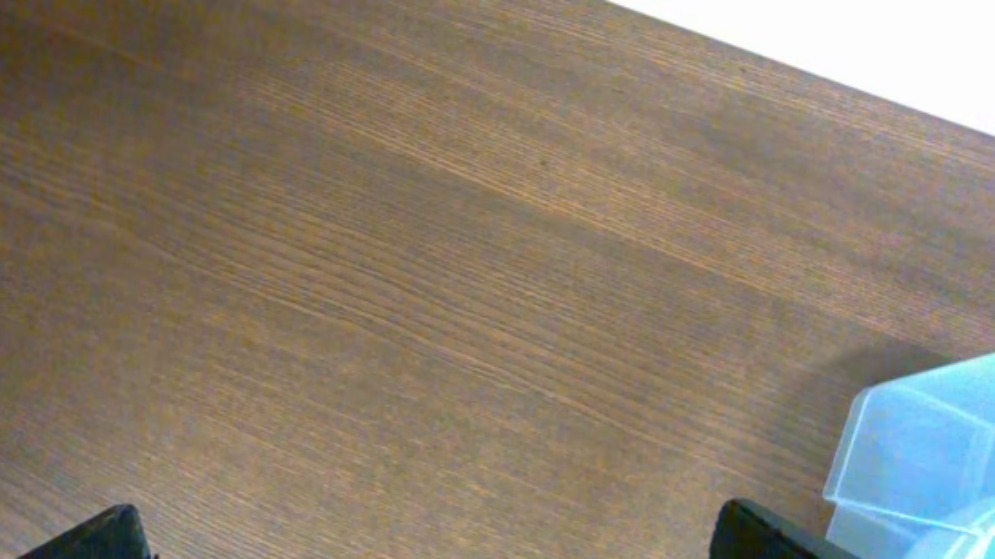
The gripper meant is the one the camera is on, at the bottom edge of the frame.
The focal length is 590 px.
> How far must I push the gripper forward so the fingertips line up with the container located at (921, 480) in m? Answer in a sentence.
Ignoring sideways offset, the container located at (921, 480) is ahead of the fingertips along the gripper's axis by 0.169 m.
> Do I correct left or right to get aligned with the container located at (921, 480)? Answer in a sentence.
Relative to the end effector, the container located at (921, 480) falls on the right.
